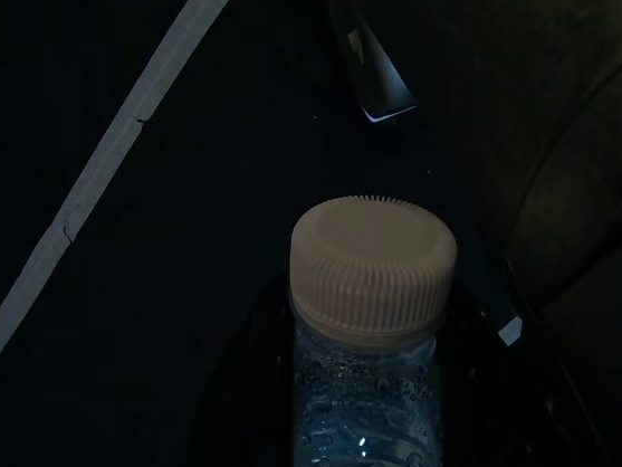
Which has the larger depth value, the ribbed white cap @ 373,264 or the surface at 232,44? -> The surface at 232,44
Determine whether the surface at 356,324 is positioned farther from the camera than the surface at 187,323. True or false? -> False
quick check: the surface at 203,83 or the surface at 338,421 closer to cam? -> The surface at 338,421
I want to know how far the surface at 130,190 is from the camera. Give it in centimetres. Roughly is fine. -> Around 41 centimeters
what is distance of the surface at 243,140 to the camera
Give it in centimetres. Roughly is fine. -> Around 40 centimeters
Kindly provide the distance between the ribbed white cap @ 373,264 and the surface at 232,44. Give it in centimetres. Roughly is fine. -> Around 37 centimeters
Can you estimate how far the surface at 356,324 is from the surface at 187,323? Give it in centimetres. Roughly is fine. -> Around 37 centimeters
